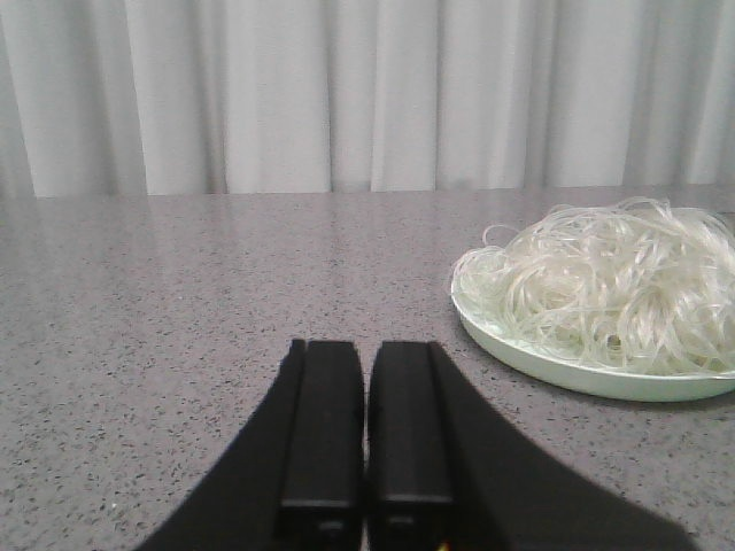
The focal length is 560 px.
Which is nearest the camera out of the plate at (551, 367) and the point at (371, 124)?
The plate at (551, 367).
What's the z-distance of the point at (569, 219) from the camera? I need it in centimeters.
33.6 centimeters.
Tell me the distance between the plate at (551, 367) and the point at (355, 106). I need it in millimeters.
497 millimeters.
